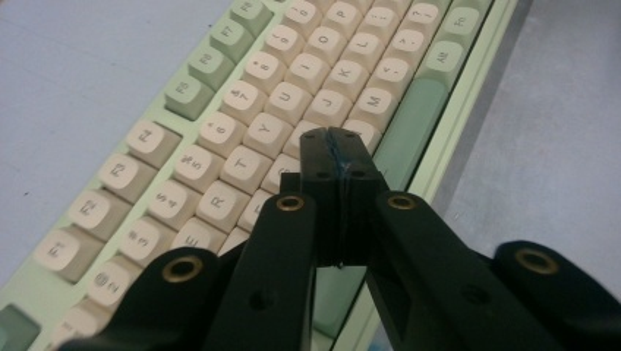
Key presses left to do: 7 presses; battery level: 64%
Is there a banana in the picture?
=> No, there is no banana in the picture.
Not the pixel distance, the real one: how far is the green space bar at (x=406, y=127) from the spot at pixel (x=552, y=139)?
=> ~3.1 inches
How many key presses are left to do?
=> 7 presses
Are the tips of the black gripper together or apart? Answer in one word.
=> Together
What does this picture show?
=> A black gripper is held over a keyboard with cream and green keys on a pale grey surface.
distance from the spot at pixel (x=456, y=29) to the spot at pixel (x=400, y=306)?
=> Somewhere around 5.4 inches.
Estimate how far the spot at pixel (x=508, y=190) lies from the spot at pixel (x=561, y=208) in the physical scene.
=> My estimate is 0.9 inches.
